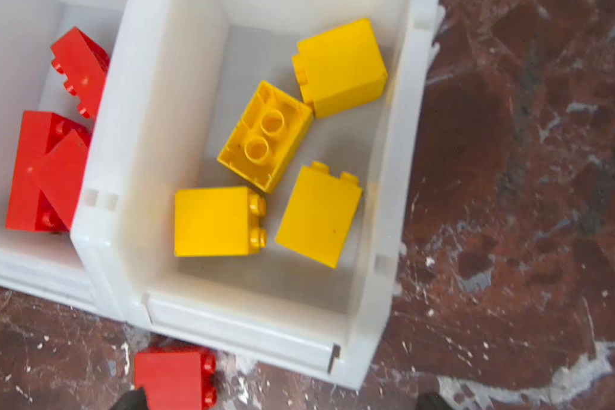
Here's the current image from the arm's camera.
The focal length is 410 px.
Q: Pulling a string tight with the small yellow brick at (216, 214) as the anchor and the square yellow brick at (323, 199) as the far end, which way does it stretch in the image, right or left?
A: right
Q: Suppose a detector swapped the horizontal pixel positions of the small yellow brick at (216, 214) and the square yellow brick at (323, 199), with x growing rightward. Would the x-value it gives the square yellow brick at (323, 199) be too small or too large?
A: too small
